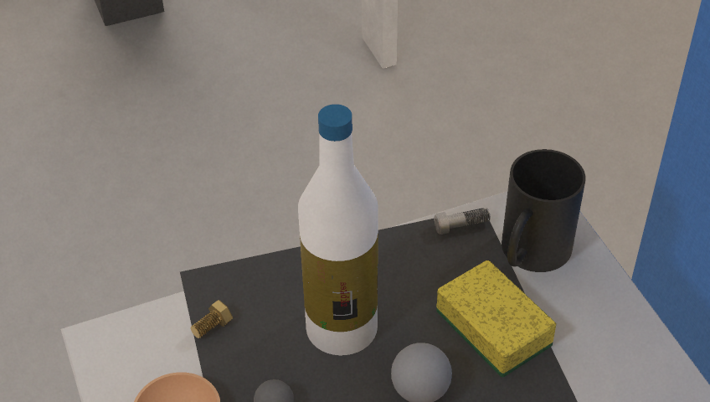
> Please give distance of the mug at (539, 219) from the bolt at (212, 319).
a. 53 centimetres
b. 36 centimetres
b
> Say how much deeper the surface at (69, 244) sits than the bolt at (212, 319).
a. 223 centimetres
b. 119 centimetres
b
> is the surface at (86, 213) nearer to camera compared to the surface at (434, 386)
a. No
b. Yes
a
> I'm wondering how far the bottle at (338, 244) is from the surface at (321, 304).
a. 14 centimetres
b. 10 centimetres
b
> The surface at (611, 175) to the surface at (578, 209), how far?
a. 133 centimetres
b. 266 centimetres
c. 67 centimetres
a
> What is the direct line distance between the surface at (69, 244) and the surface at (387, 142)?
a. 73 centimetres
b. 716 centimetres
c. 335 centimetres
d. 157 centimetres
a
